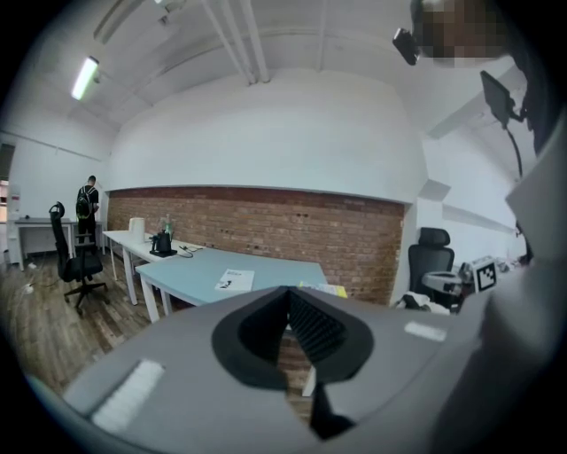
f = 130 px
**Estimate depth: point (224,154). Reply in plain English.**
1.179 m from the camera.

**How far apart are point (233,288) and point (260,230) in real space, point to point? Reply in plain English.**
Around 0.716 m.

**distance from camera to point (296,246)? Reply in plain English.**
The depth is 1.245 m.

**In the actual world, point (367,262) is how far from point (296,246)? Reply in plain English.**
It comes to 0.728 m.

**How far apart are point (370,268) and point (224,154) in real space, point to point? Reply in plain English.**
Close to 1.848 m.

